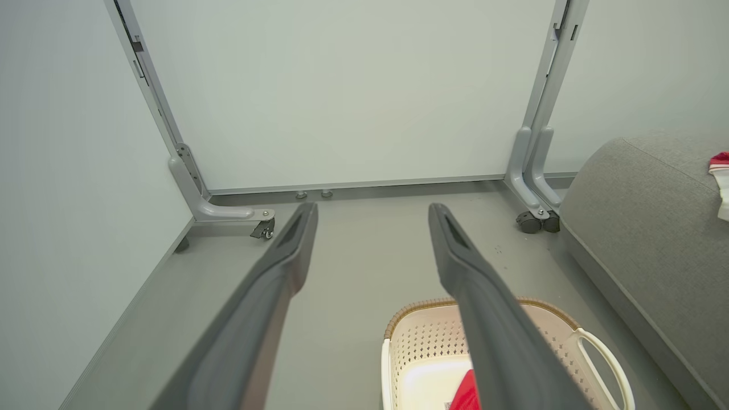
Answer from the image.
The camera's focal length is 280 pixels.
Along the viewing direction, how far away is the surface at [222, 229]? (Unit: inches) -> 32.0 inches
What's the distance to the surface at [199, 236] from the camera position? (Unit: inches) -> 31.6 inches
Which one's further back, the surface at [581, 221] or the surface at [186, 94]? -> the surface at [186, 94]
